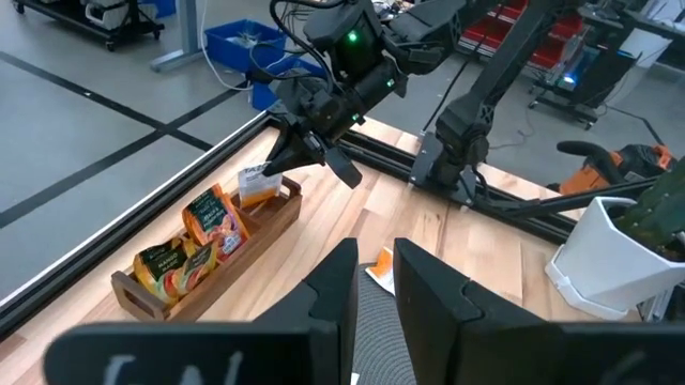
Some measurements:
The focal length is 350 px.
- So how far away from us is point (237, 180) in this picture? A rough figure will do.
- The camera is 57 cm from point (237, 180).
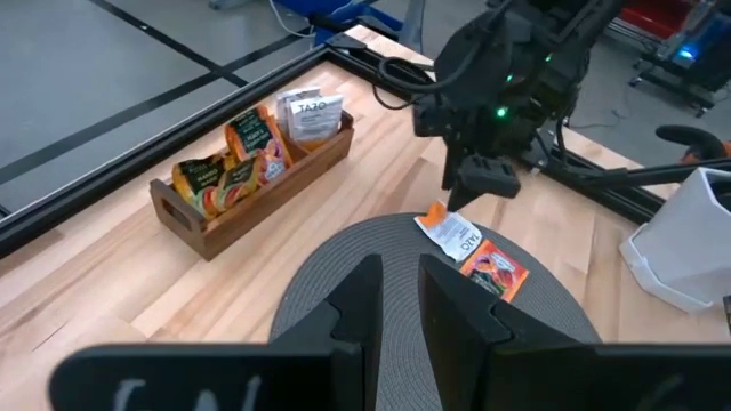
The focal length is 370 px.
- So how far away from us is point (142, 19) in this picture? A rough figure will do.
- The camera is 214 cm from point (142, 19).
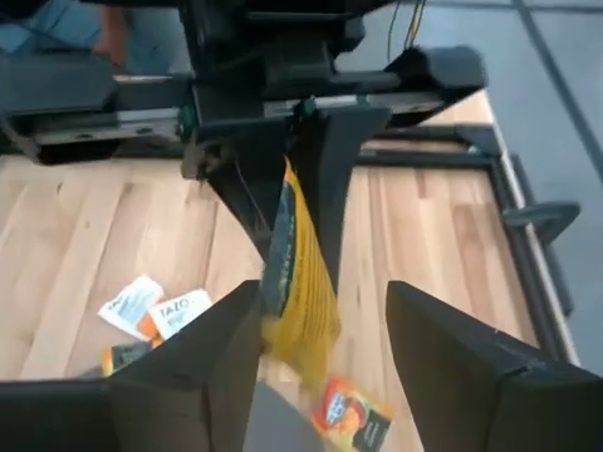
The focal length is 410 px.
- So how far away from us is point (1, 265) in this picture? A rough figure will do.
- The camera is 49 cm from point (1, 265).
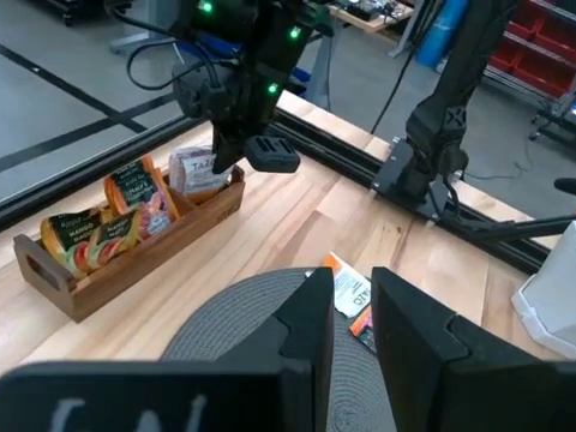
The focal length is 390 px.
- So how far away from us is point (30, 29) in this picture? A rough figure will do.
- The camera is 248 cm from point (30, 29).
